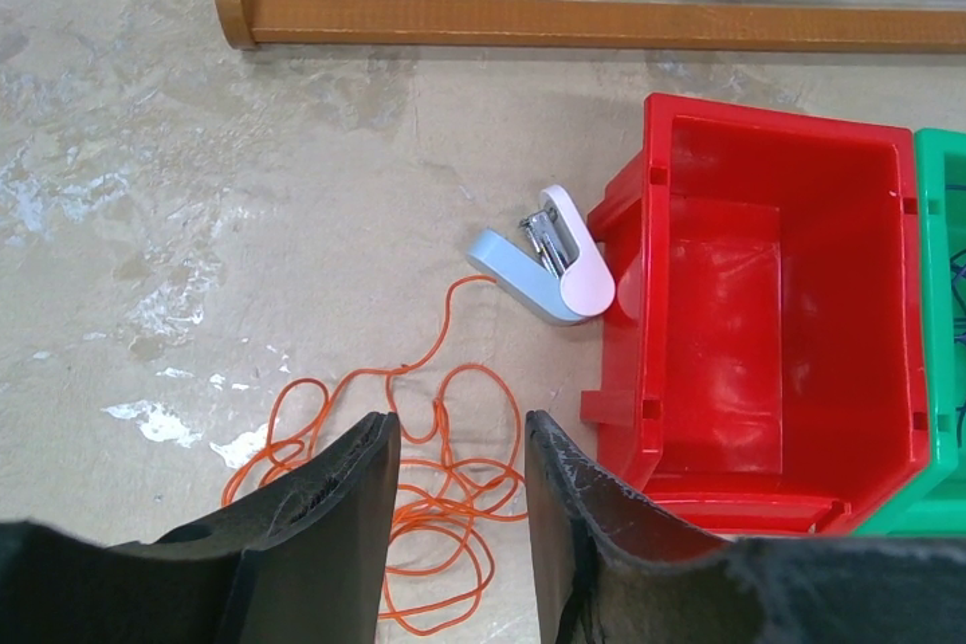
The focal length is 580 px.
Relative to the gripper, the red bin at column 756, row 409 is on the right.
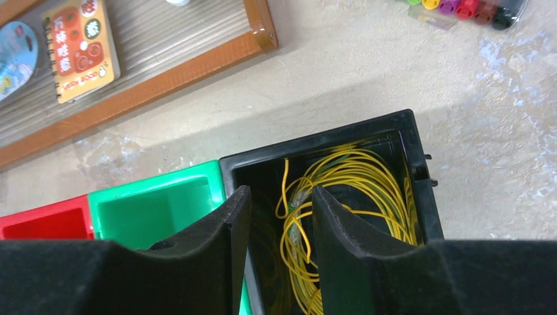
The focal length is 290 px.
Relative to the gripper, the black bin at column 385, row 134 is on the right.
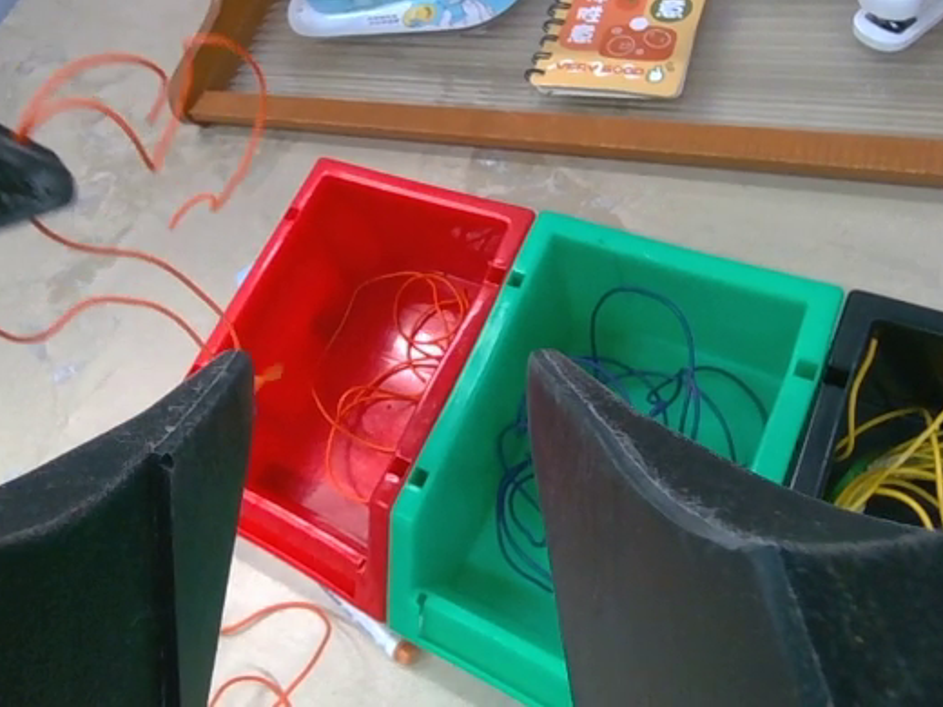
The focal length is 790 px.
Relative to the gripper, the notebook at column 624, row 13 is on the right.
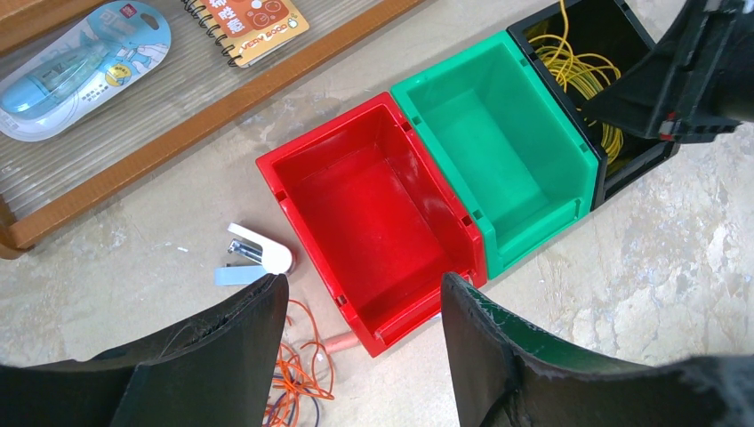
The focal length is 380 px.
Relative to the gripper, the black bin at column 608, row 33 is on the right.
